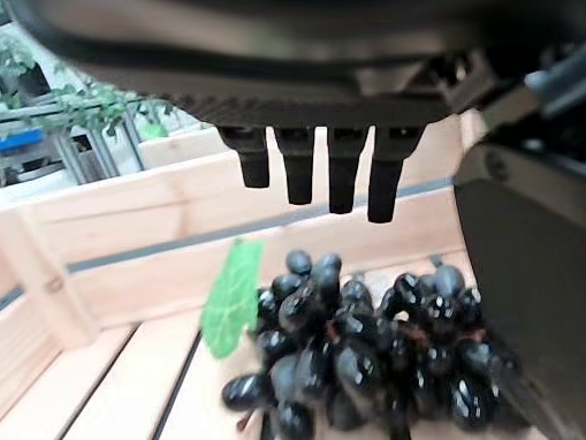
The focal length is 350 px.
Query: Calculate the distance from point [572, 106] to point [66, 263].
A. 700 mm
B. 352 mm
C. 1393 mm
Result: B.
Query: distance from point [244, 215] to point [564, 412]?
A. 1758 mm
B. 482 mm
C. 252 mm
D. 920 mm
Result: C.
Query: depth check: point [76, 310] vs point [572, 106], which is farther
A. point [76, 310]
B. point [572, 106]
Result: A.
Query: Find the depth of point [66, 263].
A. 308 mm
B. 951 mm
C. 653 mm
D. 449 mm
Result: A.
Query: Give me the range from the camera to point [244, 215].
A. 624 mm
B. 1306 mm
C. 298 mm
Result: C.
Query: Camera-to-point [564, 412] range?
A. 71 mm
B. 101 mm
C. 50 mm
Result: A.
